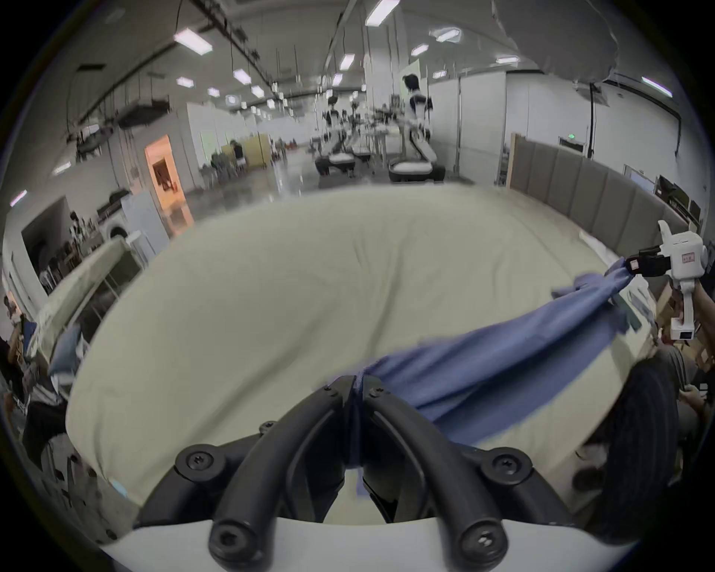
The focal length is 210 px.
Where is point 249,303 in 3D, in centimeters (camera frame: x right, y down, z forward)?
(-21.0, 3.3, 37.7)

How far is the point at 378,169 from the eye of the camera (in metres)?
3.686

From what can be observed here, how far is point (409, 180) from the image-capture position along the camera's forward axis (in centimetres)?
234.9

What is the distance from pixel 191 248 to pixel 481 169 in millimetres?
3317

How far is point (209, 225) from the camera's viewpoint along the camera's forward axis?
803 mm

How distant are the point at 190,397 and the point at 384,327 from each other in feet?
1.060

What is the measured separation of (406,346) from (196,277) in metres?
0.552

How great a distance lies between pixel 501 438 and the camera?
0.473ft

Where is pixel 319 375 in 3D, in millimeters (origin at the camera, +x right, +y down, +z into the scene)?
(-51, 117, 259)

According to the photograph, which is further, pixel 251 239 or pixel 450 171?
pixel 450 171

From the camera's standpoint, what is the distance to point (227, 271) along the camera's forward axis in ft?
1.559

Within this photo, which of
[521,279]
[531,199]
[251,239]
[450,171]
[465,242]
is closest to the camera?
[521,279]

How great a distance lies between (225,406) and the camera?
219mm

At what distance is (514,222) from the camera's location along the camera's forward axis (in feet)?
2.096

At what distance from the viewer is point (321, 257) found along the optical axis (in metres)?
0.490

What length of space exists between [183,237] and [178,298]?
0.549 metres

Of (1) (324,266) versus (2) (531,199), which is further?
(2) (531,199)

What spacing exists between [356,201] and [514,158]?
105.0 centimetres

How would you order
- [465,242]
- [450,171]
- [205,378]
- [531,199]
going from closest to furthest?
[205,378] → [465,242] → [531,199] → [450,171]

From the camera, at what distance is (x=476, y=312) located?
1.084ft

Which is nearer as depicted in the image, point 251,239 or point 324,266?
point 324,266

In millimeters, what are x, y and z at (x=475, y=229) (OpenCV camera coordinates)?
(371, -181, 585)

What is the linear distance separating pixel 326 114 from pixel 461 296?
3.878 m
